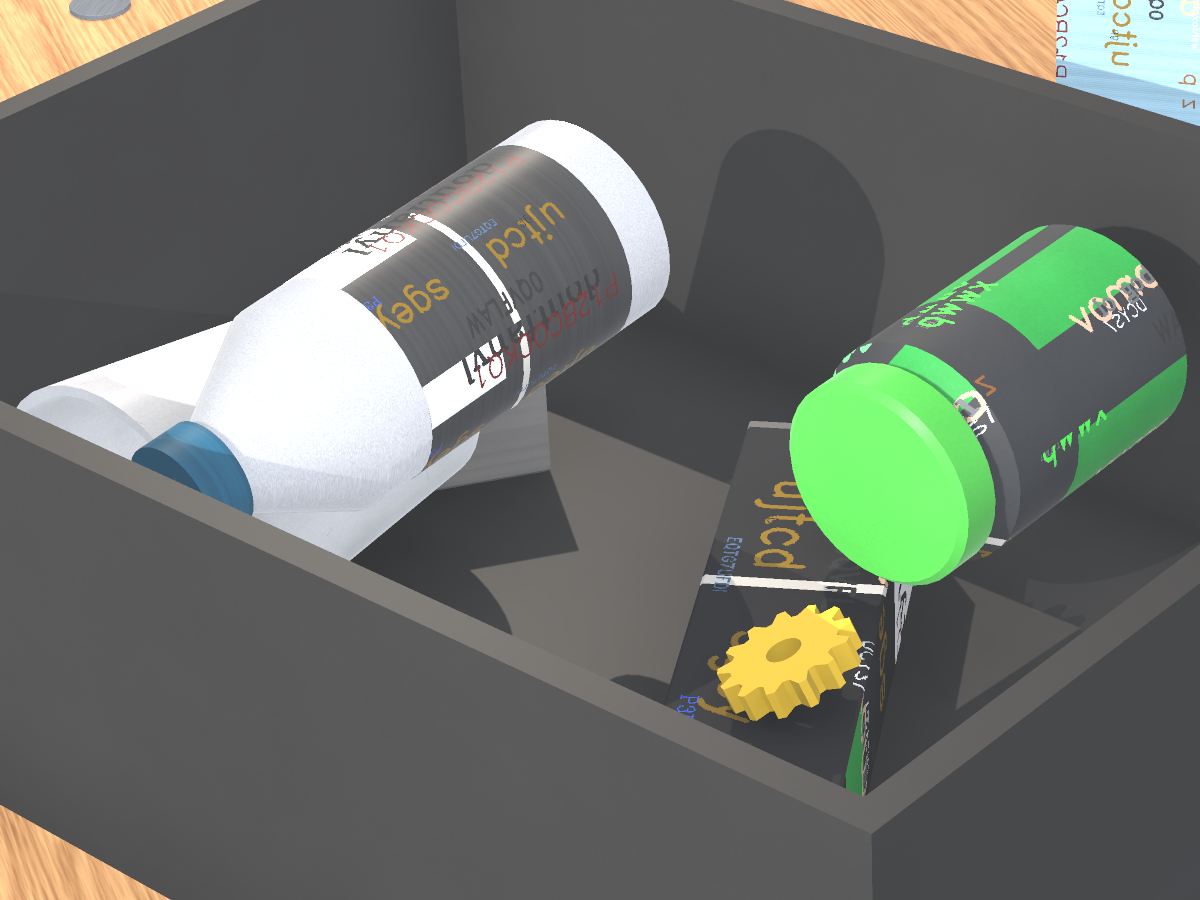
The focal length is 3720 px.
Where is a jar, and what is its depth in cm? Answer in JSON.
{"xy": [988, 404], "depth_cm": 92.3}
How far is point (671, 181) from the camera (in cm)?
111.9
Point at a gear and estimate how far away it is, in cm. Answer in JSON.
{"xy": [790, 662], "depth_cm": 89.5}
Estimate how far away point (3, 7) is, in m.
1.392
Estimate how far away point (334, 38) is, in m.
1.115
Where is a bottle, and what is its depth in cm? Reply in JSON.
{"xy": [423, 329], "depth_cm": 92.0}
